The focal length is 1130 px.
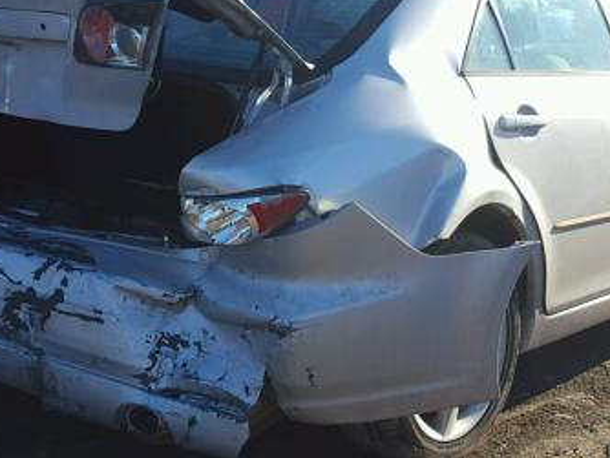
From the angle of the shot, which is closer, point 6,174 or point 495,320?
point 495,320

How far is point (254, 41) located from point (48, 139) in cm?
106

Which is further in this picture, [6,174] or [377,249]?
[6,174]

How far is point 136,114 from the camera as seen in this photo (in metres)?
3.03

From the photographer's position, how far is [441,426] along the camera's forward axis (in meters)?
3.60

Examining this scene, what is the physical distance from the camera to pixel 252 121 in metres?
3.10

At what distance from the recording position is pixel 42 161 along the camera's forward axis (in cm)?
392

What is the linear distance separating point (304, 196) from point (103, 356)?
0.70 m

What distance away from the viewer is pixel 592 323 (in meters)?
4.19

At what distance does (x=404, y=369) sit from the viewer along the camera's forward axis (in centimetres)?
316

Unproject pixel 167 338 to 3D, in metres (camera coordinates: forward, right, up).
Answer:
(3.01, -0.36, -0.29)

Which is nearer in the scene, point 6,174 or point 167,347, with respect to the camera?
point 167,347

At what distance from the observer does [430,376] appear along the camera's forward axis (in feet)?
10.6

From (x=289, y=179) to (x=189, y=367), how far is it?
0.56 metres

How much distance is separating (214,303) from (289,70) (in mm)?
698

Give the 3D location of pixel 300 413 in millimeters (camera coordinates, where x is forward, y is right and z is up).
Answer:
(3043, -12, -489)

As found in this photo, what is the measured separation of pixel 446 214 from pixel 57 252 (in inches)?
43.7

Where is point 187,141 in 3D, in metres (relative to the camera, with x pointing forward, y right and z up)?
(3.39, -0.35, 0.26)

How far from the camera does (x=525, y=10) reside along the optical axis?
156 inches

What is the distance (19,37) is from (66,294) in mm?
734

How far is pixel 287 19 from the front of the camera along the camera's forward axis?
3696mm
